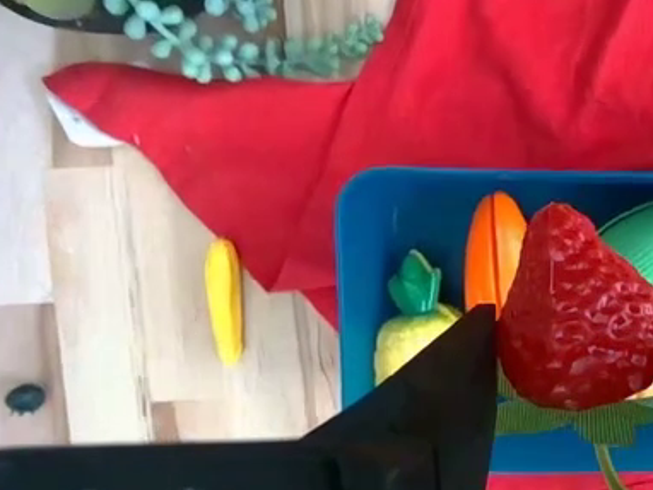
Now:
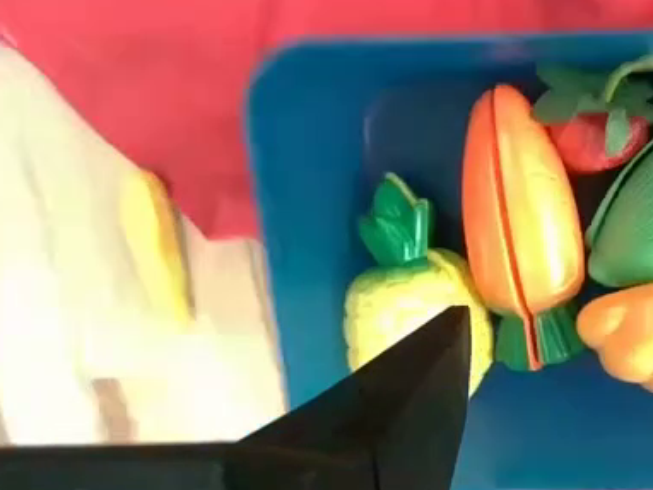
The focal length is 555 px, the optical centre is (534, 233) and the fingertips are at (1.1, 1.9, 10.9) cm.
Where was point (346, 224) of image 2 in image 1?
[379, 283]
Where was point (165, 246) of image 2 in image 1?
[231, 296]
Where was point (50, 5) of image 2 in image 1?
[173, 121]
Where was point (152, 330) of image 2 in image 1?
[209, 364]
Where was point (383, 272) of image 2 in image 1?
[408, 317]
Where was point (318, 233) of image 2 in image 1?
[366, 288]
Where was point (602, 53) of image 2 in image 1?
[564, 180]
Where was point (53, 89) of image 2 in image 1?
[158, 177]
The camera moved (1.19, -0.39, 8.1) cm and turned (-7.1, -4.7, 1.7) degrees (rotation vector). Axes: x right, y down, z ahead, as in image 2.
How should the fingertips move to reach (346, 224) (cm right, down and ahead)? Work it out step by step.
In image 1: (379, 283)
Lens distortion: small
With the camera's turn undone = (379, 283) rotated by (7.1, 4.7, -1.7) degrees = (428, 218)
Shift in x = 428 - 346 = 82 px
Pixels from centre = 428 - 534 = -106 px
Depth = (focal length * move right - pixels from centre * move ahead) / shift = (555 * 1.19 - (-106) * 8.1) / 82 = (660.45 - (-858.6)) / 82 = 1519.05 / 82 = 18.5 cm
Right of the camera = (x - centre x) * depth / focal length = (346 - 534) * 18.5 / 555 = -6.3 cm
Down from the camera = (y - centre y) * depth / focal length = (224 - 233) * 18.5 / 555 = -0.3 cm
From the fingertips = (right, down, depth) - fingertips = (-6.3, -0.3, 18.5) - (1.1, 1.9, 10.9) = (-7.4, -2.2, 7.6) cm
Between the fingers? no
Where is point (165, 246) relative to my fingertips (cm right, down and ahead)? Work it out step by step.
In image 1: (231, 296)
Lens distortion: small
With the camera's turn undone = (231, 296) rotated by (7.1, 4.7, -1.7) degrees = (290, 234)
Shift in x = 290 - 165 = 125 px
Pixels from centre = 290 - 534 = -244 px
Depth = (focal length * move right - pixels from centre * move ahead) / shift = (555 * 1.19 - (-244) * 8.1) / 125 = (660.45 - (-1976.4)) / 125 = 2636.85 / 125 = 21.1 cm
Right of the camera ≈ -14.2 cm
Down from the camera ≈ 0.5 cm
From the fingertips = (right, down, depth) - fingertips = (-14.2, 0.5, 21.1) - (1.1, 1.9, 10.9) = (-15.3, -1.4, 10.2) cm
Between the fingers? no
